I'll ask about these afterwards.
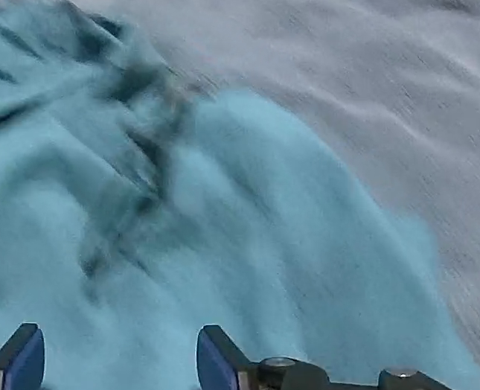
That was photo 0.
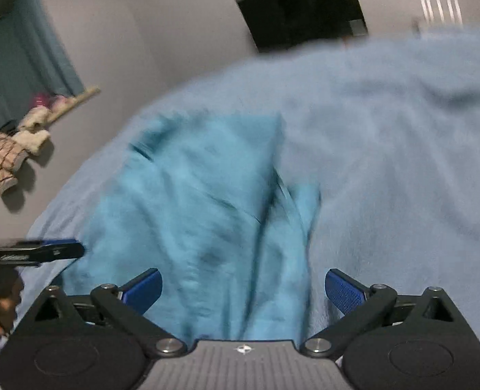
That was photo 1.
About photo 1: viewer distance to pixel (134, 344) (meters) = 0.053
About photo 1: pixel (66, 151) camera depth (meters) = 1.597
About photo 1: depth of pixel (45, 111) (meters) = 1.380
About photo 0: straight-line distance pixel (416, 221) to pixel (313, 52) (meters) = 0.181
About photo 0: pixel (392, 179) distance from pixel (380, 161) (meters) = 0.015
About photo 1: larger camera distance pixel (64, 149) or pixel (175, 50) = pixel (175, 50)
